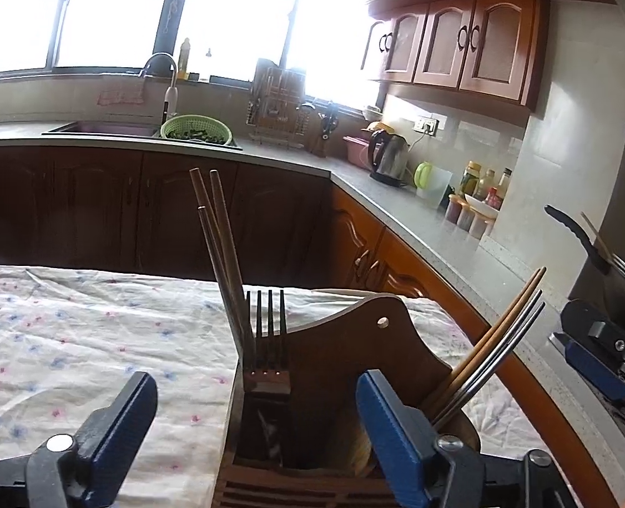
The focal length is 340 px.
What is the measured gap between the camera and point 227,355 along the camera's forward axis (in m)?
0.36

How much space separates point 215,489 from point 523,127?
1.41 metres

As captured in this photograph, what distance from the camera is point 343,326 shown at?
0.19 m

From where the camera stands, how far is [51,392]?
0.744 feet

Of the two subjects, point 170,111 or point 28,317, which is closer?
point 28,317

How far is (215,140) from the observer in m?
1.40

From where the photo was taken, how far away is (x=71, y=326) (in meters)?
0.31

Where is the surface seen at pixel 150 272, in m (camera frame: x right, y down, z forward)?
(-0.674, 0.072, 1.318)

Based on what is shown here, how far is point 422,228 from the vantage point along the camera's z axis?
938 millimetres

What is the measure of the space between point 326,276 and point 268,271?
0.30 metres

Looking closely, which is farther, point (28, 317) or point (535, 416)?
point (535, 416)

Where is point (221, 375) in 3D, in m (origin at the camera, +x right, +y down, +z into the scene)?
(-0.093, 0.126, 0.331)

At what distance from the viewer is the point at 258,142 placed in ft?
5.17

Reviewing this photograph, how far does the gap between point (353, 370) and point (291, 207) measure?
1194 millimetres

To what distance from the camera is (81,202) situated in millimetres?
1081

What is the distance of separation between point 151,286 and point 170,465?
260mm

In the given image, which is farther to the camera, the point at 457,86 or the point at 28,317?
the point at 457,86

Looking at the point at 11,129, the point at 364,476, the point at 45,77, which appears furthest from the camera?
the point at 45,77

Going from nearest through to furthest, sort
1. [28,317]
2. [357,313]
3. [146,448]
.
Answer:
[357,313] → [146,448] → [28,317]

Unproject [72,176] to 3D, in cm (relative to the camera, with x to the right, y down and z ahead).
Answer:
(-87.0, -31.5, 102.3)

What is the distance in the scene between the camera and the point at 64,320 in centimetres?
31.4

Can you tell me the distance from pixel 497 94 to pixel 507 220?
396 millimetres

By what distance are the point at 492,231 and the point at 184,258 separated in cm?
115.4
